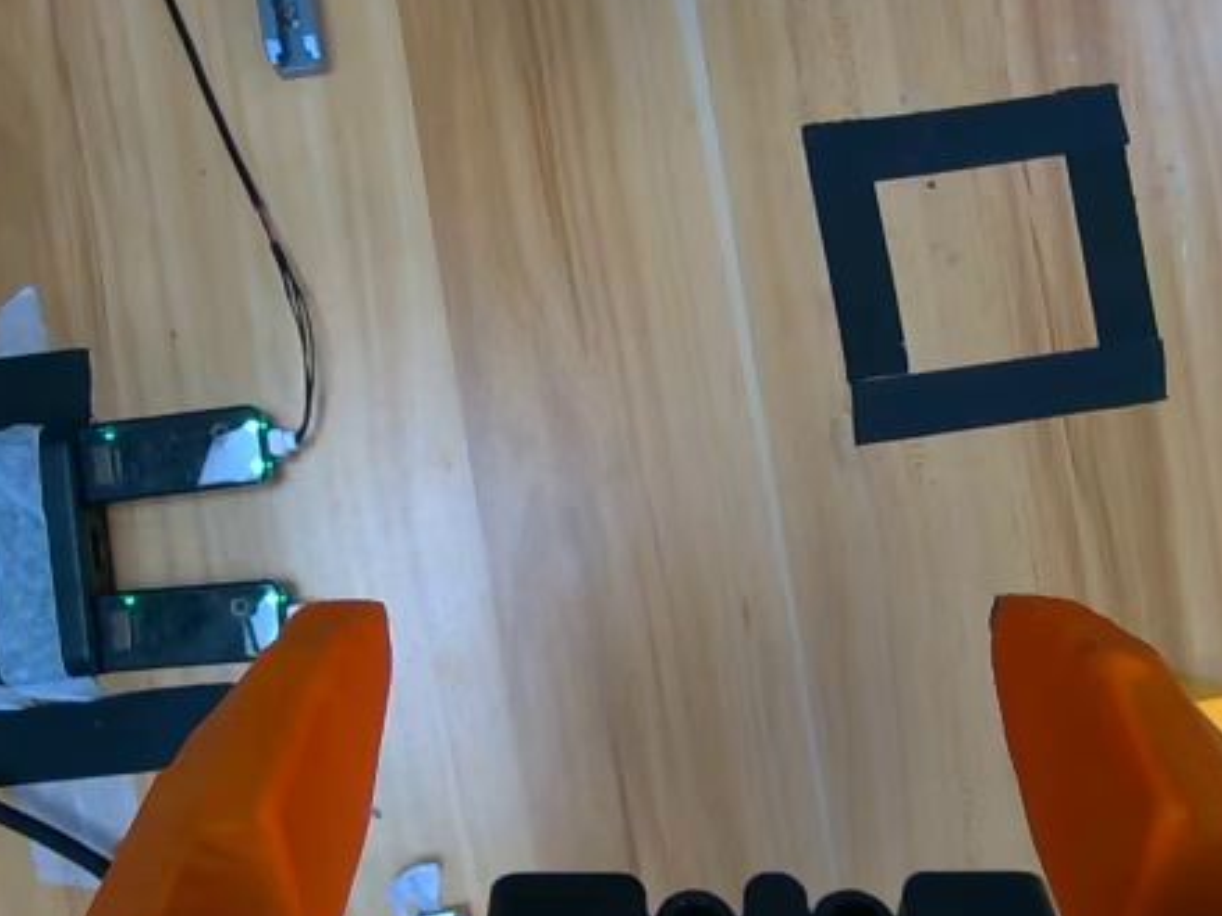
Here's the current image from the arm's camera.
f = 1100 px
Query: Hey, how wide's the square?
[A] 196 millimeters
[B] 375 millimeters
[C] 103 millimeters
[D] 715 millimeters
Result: C
